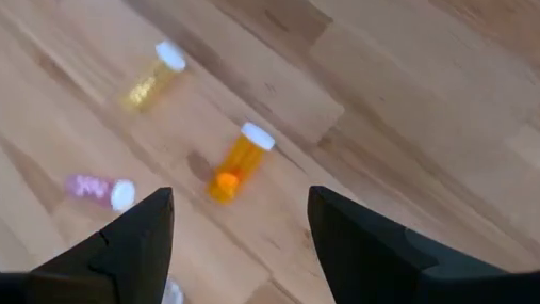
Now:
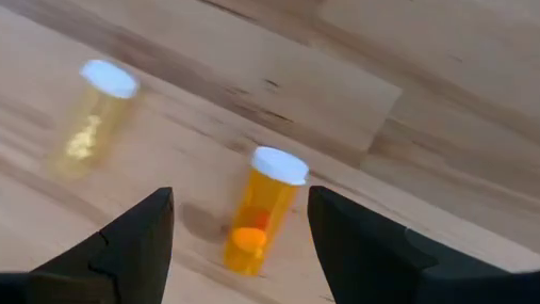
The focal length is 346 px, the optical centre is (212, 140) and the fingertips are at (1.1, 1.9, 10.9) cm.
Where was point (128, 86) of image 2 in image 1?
[180, 64]
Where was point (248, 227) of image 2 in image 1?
[227, 173]
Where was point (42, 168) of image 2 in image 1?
[108, 103]
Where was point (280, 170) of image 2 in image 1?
[257, 140]
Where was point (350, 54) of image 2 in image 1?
[321, 81]
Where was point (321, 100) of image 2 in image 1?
[294, 104]
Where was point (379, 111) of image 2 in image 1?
[329, 120]
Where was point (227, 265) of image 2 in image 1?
[209, 199]
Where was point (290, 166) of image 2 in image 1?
[264, 139]
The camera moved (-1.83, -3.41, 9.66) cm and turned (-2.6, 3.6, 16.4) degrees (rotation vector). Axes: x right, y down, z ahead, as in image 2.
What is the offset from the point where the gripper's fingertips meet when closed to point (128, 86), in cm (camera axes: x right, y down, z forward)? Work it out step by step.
Same point in image 1: (180, 64)
Lens distortion: small
Corrected for the turn = (180, 64) rotated by (2.6, -3.6, -16.4) degrees = (135, 62)
Shift in y = 62 - 86 = -24 px
Pixels from centre = 62 - 140 = -78 px
Depth = (focal length * move down - pixels from centre * move ahead) / shift = (346 * (-3.41) - (-78) * 9.66) / (-24) = (-1179.86 - (-753.48)) / (-24) = -426.38 / (-24) = 17.8 cm
Right of the camera = (x - centre x) * depth / focal length = (128 - 212) * 17.8 / 346 = -4.3 cm
Down from the camera = (y - centre y) * depth / focal length = (86 - 140) * 17.8 / 346 = -2.8 cm
Offset = (right, down, depth) - fingertips = (-4.3, -2.8, 17.8) - (1.1, 1.9, 10.9) = (-5.4, -4.7, 6.9) cm
Between the fingers? no
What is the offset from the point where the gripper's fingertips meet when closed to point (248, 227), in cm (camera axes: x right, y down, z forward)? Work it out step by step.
Same point in image 1: (227, 173)
Lens distortion: small
Corrected for the turn = (227, 173) rotated by (2.6, -3.6, -16.4) degrees = (212, 155)
Shift in y = 155 - 227 = -72 px
Pixels from centre = 155 - 140 = 15 px
Depth = (focal length * move down - pixels from centre * move ahead) / shift = (346 * (-3.41) - 15 * 9.66) / (-72) = (-1179.86 - 144.9) / (-72) = -1324.76 / (-72) = 18.4 cm
Right of the camera = (x - centre x) * depth / focal length = (248 - 212) * 18.4 / 346 = 1.9 cm
Down from the camera = (y - centre y) * depth / focal length = (227 - 140) * 18.4 / 346 = 4.6 cm
Offset = (right, down, depth) - fingertips = (1.9, 4.6, 18.4) - (1.1, 1.9, 10.9) = (0.8, 2.7, 7.5) cm
Between the fingers? no
